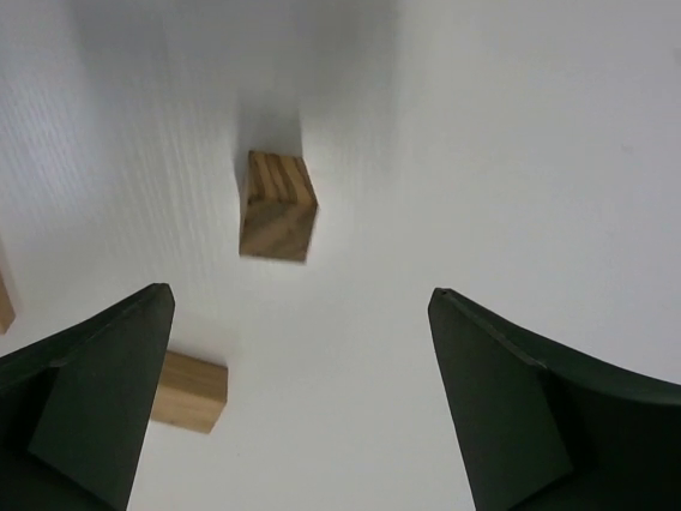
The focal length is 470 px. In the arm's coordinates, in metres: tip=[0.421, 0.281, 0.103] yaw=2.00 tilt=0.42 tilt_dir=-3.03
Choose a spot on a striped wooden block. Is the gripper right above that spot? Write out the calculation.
Striped wooden block: pixel (279, 205)
Spot straight below the gripper: (279, 222)
Gap right in the picture ≈ 0.000 m
Gap up in the picture ≈ 0.008 m
Picture right, in the arm's axes = (cos(yaw), sin(yaw)) = (cos(2.00), sin(2.00)) = (-0.416, 0.909)
Picture up, in the arm's axes = (-sin(yaw), cos(yaw)) = (-0.909, -0.416)
Move = gap right * picture right + gap up * picture up = 0.000 * (-0.416, 0.909) + 0.008 * (-0.909, -0.416) = (-0.007, -0.003) m
Target = tip + move = (0.421, 0.281) + (-0.007, -0.003) = (0.414, 0.278) m
Distance to move = sqrt((-0.007)^2 + (-0.003)^2) = 0.008 m
Lined up (within 0.02 m)? 0.008 < 0.02, so yes
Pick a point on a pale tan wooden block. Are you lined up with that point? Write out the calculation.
Pale tan wooden block: pixel (192, 394)
Spot straight below the gripper: (279, 222)
Gap right in the picture ≈ -0.051 m
Gap up in the picture ≈ -0.125 m
Picture right, in the arm's axes = (cos(yaw), sin(yaw)) = (cos(2.00), sin(2.00)) = (-0.416, 0.909)
Picture up, in the arm's axes = (-sin(yaw), cos(yaw)) = (-0.909, -0.416)
Move = gap right * picture right + gap up * picture up = -0.051 * (-0.416, 0.909) + (-0.125) * (-0.909, -0.416) = (0.135, 0.006) m
Target = tip + move = (0.421, 0.281) + (0.135, 0.006) = (0.556, 0.287) m
Distance to move = sqrt(0.135^2 + 0.006^2) = 0.135 m
Lined up (within 0.02 m)? 0.135 >= 0.02, so no
